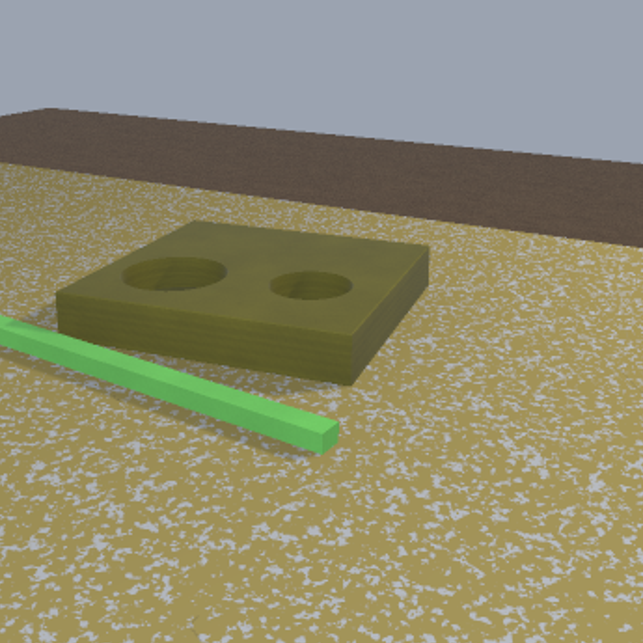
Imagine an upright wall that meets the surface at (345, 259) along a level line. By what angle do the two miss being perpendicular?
0 deg
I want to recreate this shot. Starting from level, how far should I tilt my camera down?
22 deg
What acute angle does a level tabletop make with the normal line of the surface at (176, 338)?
0 deg
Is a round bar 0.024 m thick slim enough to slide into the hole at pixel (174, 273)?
yes
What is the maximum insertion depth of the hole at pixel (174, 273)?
0.013 m
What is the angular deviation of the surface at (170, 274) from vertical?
0 deg
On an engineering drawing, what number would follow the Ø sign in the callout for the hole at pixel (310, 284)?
0.032 m
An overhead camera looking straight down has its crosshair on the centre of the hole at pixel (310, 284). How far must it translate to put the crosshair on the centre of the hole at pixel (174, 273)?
0.054 m
